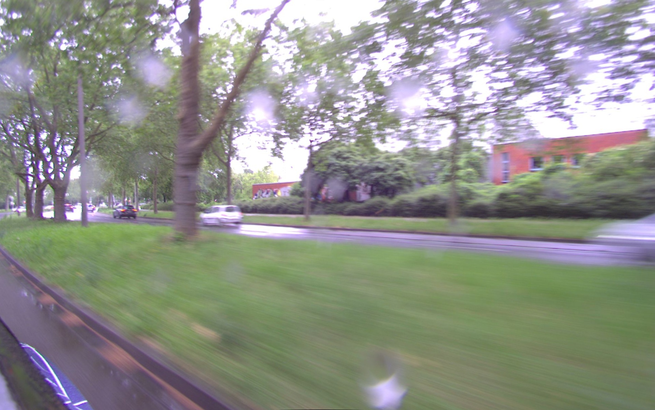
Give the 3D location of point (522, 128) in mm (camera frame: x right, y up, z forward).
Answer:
(11792, 4270, 20044)

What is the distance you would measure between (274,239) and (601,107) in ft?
57.1

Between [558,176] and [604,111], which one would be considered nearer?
[604,111]

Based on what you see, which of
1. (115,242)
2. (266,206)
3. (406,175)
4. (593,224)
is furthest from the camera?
(266,206)

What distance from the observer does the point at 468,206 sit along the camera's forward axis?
74.7 feet

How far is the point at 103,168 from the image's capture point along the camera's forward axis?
5390cm

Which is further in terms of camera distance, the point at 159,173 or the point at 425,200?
the point at 159,173

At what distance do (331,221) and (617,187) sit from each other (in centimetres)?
1562

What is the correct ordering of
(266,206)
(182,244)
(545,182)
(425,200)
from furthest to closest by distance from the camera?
(266,206)
(425,200)
(545,182)
(182,244)

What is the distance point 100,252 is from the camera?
23.9 ft

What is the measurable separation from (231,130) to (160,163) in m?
17.9

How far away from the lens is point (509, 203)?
69.1 ft

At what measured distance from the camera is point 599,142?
89.4ft

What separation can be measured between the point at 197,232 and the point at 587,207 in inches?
794

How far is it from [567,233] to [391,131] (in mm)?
13980

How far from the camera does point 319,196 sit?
1458 inches

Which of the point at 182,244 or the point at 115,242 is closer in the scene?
the point at 182,244

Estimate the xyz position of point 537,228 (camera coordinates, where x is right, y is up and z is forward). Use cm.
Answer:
(863, -95, 1367)

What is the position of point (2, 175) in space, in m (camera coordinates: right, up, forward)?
(-58.79, 5.07, 62.51)

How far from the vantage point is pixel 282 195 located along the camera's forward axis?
39.2 meters

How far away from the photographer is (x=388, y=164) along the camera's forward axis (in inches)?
1174

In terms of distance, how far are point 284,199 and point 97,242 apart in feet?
93.4

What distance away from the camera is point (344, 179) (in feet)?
105
